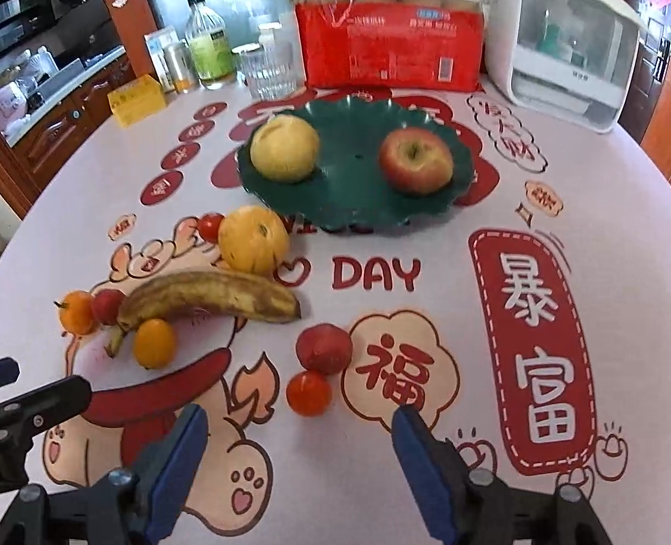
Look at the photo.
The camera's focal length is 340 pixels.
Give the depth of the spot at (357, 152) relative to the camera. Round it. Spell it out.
thirty-five centimetres
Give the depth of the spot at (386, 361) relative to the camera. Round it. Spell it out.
twenty-two centimetres
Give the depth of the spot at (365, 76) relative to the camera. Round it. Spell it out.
forty-six centimetres
